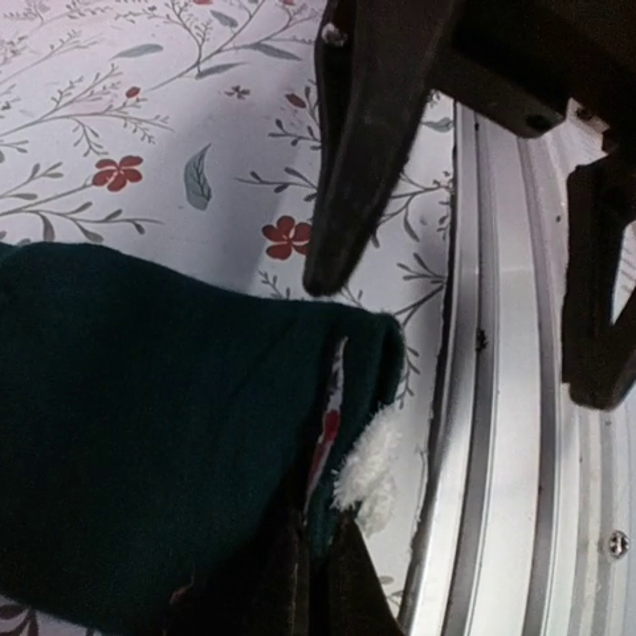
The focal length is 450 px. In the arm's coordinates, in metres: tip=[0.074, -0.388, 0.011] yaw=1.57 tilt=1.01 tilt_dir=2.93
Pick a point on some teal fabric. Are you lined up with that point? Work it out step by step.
Teal fabric: pixel (107, 411)
Going straight down, the gripper lands at: (308, 541)
Offset right in the picture ≈ -0.050 m
Offset up in the picture ≈ 0.024 m
Picture right, in the arm's axes = (cos(yaw), sin(yaw)) = (cos(1.57), sin(1.57)) = (0.001, 1.000)
Picture up, in the arm's axes = (-sin(yaw), cos(yaw)) = (-1.000, 0.001)
Move = offset right × picture right + offset up × picture up = -0.050 × (0.001, 1.000) + 0.024 × (-1.000, 0.001) = (-0.024, -0.050) m
Target = tip + move = (0.074, -0.388) + (-0.024, -0.050) = (0.050, -0.438) m
Distance to move = √((-0.024)² + (-0.050)²) = 0.055 m
Lined up (within 0.02 m)? 0.055 ≥ 0.02, so no
